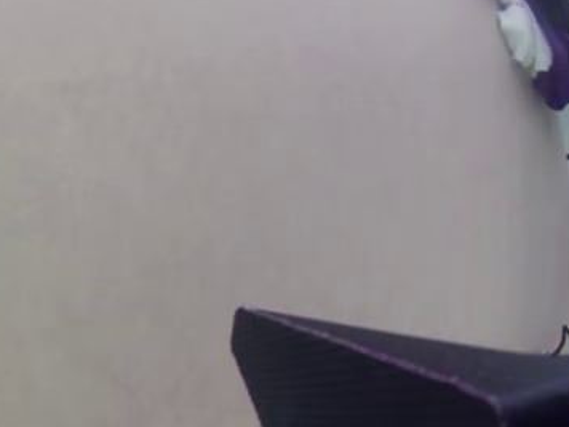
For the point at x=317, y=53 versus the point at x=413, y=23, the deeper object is the point at x=413, y=23.
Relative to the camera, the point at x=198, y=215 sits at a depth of 27.8 cm.
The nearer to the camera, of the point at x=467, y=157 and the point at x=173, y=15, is the point at x=173, y=15.
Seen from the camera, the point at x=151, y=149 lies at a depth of 26.1 cm.
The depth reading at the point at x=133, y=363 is 24.4 cm.
